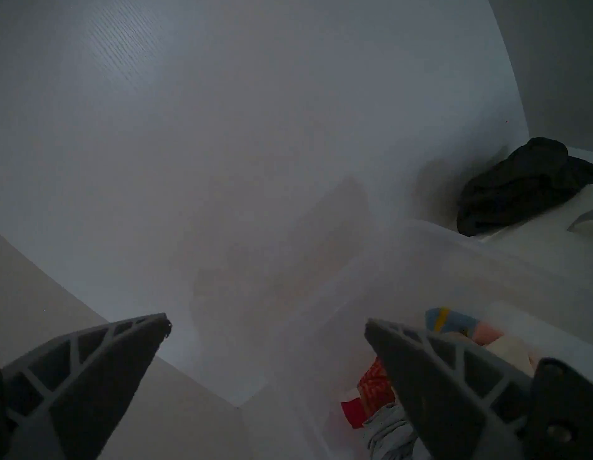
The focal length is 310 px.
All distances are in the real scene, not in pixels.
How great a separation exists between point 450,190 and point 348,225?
26.2 centimetres

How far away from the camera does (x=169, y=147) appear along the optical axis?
417 mm

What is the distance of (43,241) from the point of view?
0.381m

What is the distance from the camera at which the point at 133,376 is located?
0.271ft

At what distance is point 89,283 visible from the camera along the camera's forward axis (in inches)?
16.88

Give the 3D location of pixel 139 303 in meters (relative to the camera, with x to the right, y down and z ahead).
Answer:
(-0.259, 0.123, 0.474)

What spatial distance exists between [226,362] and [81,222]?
37.4cm

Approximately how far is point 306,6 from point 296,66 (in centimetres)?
9.0

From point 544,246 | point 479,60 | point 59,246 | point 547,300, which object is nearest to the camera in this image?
point 59,246

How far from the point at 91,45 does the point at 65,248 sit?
28.5 centimetres

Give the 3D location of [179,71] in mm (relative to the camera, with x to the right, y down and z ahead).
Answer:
(-157, -218, 390)

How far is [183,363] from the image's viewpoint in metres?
0.545

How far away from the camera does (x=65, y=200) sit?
37.9cm

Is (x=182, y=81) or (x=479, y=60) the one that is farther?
(x=479, y=60)

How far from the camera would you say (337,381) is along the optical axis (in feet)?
1.844

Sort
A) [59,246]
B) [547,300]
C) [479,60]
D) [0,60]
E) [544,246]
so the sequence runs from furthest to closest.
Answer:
[479,60], [544,246], [547,300], [59,246], [0,60]

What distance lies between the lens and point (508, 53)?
0.612 metres

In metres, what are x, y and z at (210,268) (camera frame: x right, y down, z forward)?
(-0.144, 0.065, 0.507)

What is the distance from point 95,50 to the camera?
337 millimetres

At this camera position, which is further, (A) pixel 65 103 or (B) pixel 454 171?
(B) pixel 454 171

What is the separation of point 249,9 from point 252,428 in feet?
2.422

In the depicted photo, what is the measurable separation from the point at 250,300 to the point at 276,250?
109 millimetres

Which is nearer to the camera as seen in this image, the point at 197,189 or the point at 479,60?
the point at 197,189
